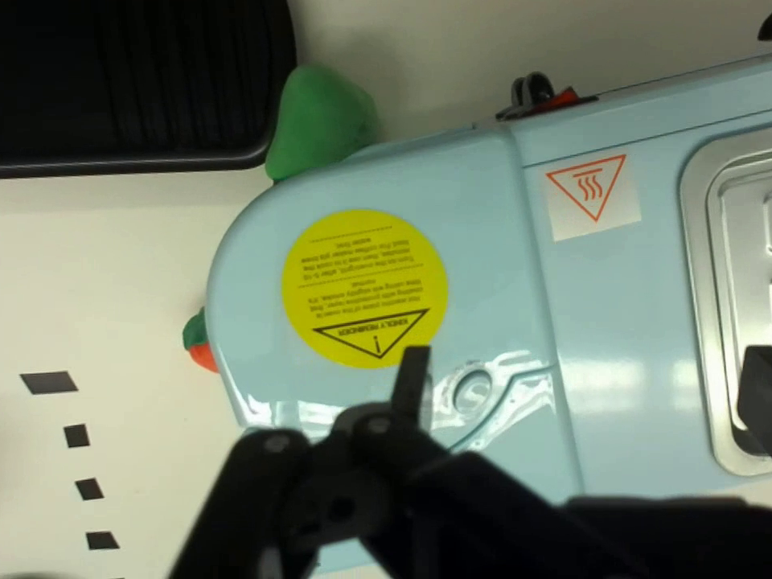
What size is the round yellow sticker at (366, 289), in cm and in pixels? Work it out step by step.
Real size ≈ 6.4 cm
Opposite edges: (281, 289), (446, 289)
Size in pixels = 446 - 281 = 165 px
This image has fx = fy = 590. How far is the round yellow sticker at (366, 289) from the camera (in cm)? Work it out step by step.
Distance from the camera = focal length × real size / size in pixels = 590 × 6.4 / 165 = 22.9 cm
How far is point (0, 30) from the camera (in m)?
0.378
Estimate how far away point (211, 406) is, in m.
0.469
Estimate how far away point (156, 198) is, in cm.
42.0
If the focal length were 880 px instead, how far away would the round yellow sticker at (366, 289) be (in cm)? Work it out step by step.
Distance from the camera = focal length × real size / size in pixels = 880 × 6.4 / 165 = 34.1 cm
